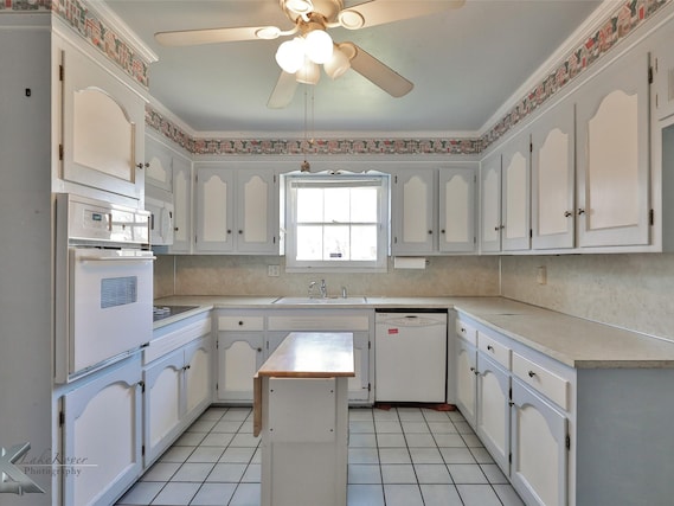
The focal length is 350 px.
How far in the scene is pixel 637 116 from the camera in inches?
54.0

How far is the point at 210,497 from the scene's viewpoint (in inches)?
77.3

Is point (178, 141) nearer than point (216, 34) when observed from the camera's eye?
No

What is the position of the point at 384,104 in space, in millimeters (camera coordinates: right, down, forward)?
(364, -1123, 2673)

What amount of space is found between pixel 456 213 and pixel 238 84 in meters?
2.10

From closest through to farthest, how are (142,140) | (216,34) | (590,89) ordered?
(216,34)
(590,89)
(142,140)

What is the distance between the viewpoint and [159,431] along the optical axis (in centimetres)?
225

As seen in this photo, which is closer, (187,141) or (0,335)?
(0,335)

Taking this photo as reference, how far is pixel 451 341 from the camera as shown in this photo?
2.93 meters

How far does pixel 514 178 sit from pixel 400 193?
3.35 ft

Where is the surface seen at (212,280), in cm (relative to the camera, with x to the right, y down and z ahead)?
(-125, 27, 363)

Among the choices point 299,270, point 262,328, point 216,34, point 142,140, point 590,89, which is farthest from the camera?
point 299,270

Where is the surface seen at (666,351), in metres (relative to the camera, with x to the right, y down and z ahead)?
(1.36, 0.40, 1.40)

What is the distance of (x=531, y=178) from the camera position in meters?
2.27

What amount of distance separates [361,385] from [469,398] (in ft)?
2.86

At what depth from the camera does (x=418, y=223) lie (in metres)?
3.27

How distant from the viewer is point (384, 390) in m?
2.99

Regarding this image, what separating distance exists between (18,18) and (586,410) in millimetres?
2705

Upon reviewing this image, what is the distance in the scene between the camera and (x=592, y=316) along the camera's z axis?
2069 millimetres

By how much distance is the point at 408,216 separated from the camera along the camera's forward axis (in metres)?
3.27

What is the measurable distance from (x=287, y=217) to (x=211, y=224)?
2.39 ft

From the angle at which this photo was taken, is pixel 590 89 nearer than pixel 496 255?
Yes

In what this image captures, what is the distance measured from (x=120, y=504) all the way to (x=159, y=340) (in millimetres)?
848
